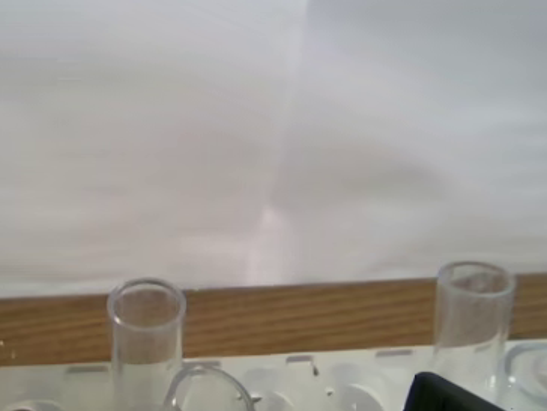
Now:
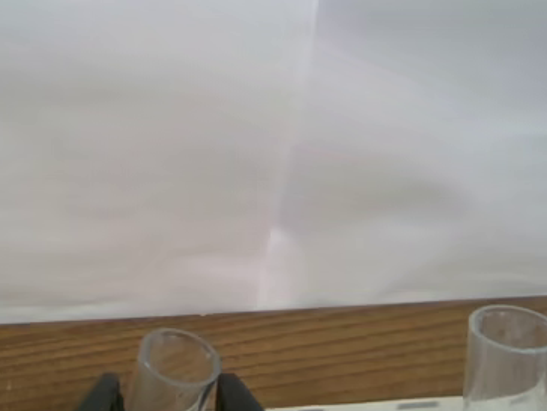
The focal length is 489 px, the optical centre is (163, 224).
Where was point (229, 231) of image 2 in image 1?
[223, 209]
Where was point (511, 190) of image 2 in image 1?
[489, 173]
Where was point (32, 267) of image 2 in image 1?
[35, 242]
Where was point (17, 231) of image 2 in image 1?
[21, 207]
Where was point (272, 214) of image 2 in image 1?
[264, 193]
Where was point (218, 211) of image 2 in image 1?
[213, 190]
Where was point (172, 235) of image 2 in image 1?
[169, 213]
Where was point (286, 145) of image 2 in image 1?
[278, 127]
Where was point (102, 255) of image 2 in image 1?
[103, 231]
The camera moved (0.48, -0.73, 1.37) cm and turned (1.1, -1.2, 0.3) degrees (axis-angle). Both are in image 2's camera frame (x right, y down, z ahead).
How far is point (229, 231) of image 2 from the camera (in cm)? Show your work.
Same point in image 1: (223, 209)
Lens distortion: small
Corrected for the turn = (223, 209) rotated by (-1.1, 1.2, -0.3) degrees = (233, 218)
Disparity in y = 218 − 231 = -13 px
Pixels from centre = 218 − 224 = -6 px
Depth = (focal length × move down − pixels from centre × move ahead) / disparity = (489 × (-0.73) − (-6) × 1.37) / (-13) = (-356.97 − (-8.22)) / (-13) = -348.75 / (-13) = 26.8 cm
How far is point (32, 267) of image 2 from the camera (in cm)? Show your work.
Same point in image 1: (35, 242)
Lens distortion: small
Corrected for the turn = (35, 242) rotated by (-1.1, 1.2, -0.3) degrees = (46, 252)
Disparity in y = 252 − 267 = -15 px
Pixels from centre = 252 − 224 = 28 px
Depth = (focal length × move down − pixels from centre × move ahead) / disparity = (489 × (-0.73) − 28 × 1.37) / (-15) = (-356.97 − 38.36) / (-15) = -395.33 / (-15) = 26.4 cm
